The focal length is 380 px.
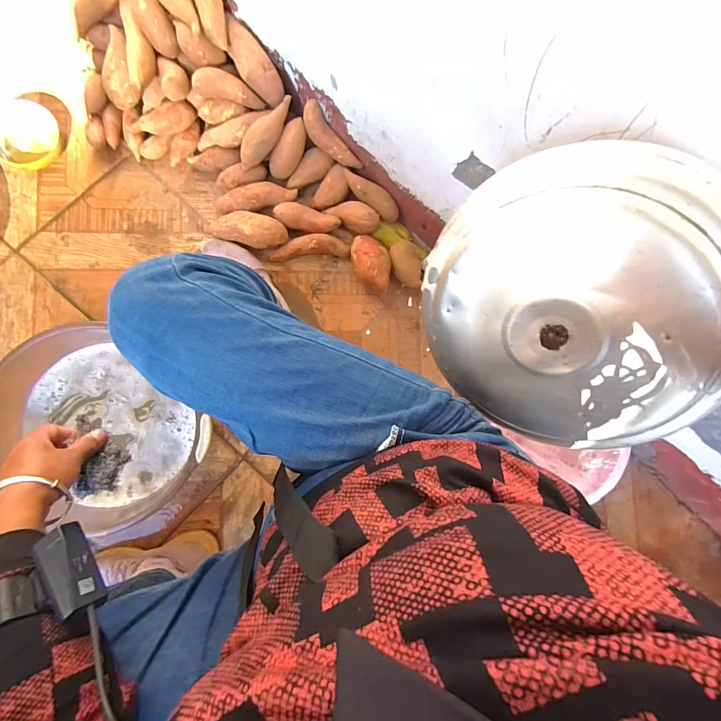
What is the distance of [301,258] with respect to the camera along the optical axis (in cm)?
83.0

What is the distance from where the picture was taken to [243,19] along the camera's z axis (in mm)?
706

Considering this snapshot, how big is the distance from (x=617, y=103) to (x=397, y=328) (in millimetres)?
531

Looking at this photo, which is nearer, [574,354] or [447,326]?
[574,354]

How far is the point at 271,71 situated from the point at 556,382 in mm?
729

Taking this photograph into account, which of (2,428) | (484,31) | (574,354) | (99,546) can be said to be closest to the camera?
(574,354)

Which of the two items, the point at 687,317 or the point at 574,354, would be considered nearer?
the point at 687,317

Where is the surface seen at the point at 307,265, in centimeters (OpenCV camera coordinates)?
(-11.5, -20.7, 83.0)

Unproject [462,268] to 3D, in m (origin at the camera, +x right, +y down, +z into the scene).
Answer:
(0.115, -0.104, 0.428)

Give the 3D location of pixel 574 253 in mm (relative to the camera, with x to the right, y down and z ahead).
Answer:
(204, -102, 362)

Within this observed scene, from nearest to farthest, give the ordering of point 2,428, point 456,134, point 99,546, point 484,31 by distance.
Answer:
point 484,31, point 456,134, point 2,428, point 99,546

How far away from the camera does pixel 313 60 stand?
0.68m

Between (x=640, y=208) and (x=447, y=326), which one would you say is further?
(x=447, y=326)

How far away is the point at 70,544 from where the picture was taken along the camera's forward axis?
0.32 metres

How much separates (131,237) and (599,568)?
2.984 ft

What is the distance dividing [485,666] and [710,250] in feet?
1.19

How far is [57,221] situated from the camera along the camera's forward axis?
0.77 m

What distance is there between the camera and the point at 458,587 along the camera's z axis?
0.16m

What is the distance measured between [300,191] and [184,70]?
0.29 m

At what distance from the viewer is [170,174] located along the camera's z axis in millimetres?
806

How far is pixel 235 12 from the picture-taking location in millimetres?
701

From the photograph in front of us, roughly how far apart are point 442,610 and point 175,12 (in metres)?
0.95

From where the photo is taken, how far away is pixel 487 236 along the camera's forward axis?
401 millimetres
